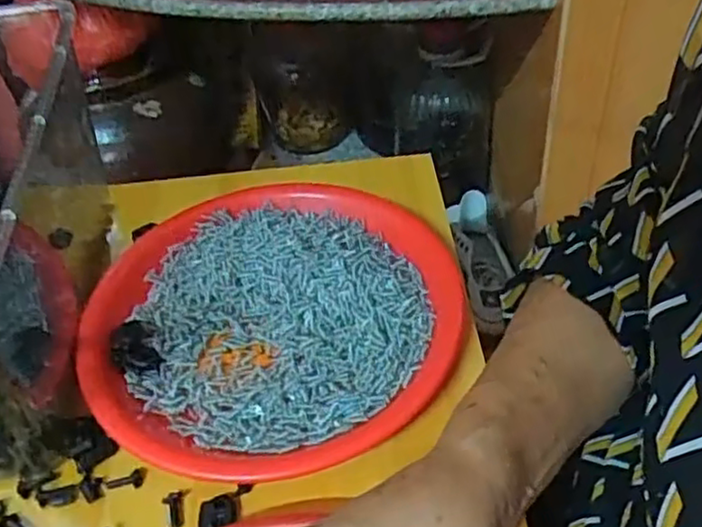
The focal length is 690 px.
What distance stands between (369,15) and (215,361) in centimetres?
44.1

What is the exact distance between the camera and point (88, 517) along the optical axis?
14.57 inches

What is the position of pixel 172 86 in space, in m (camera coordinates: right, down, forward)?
(-0.272, -0.270, 1.074)

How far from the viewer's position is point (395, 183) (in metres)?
0.601

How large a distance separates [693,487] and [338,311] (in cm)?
24.5

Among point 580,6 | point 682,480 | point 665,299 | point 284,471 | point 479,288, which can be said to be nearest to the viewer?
point 682,480

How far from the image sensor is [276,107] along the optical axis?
1.345m

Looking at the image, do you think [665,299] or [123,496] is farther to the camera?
[123,496]

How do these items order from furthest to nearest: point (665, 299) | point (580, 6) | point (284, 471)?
point (580, 6) → point (284, 471) → point (665, 299)

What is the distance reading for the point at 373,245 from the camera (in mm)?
474

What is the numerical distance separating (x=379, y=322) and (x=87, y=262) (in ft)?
0.701

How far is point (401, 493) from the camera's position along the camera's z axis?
22.5 cm

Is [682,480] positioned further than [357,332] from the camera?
No

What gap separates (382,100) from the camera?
121.2 cm

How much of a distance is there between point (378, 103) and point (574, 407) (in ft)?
3.232

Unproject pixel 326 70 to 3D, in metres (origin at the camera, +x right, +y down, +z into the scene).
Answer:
(-0.045, -0.356, 1.280)

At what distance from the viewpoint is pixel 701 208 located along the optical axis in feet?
0.786

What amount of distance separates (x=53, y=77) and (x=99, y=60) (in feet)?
0.240

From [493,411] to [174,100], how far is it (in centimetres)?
94.8

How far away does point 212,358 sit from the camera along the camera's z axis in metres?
0.431

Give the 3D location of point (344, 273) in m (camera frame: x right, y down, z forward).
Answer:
(-0.004, 0.007, 0.441)

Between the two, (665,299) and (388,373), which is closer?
(665,299)

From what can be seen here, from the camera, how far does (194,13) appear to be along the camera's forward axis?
72.4cm
